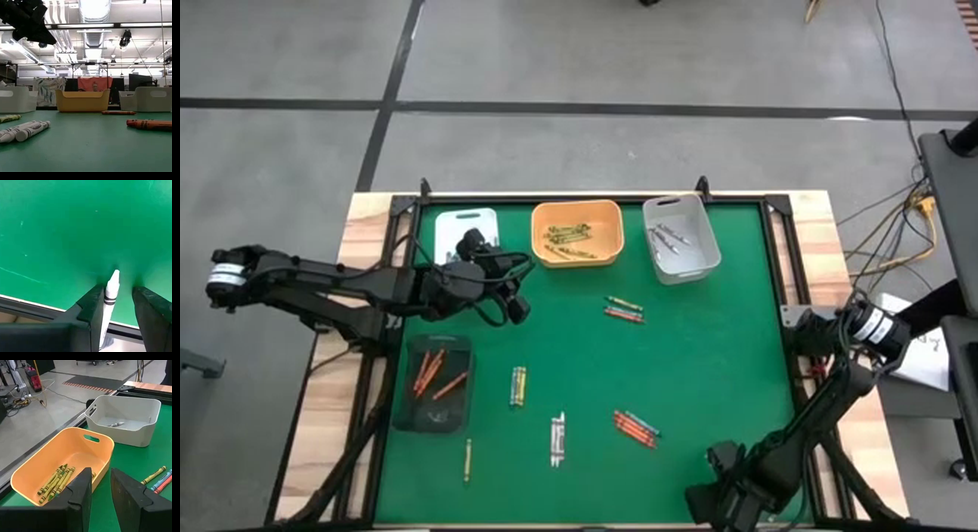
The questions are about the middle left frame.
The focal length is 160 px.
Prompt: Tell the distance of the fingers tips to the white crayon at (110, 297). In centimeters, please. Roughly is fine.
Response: 1

